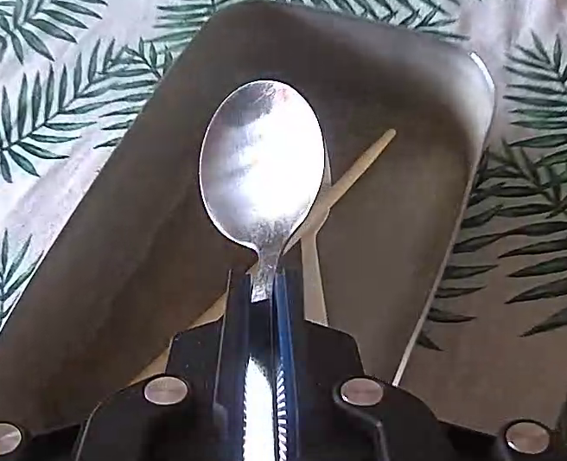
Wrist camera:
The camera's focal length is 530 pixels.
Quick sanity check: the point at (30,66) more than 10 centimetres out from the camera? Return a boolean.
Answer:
True
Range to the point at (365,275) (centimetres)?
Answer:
~20.9 centimetres.
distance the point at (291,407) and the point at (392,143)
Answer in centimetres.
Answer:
~16.7 centimetres.
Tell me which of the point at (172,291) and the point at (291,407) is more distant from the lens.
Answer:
The point at (172,291).
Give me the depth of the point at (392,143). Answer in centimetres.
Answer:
~22.9 centimetres.
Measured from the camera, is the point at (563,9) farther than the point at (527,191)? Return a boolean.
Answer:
True
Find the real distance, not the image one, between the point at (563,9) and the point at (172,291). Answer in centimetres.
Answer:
~25.8 centimetres.
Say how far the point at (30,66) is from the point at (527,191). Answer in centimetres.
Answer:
~28.6 centimetres.
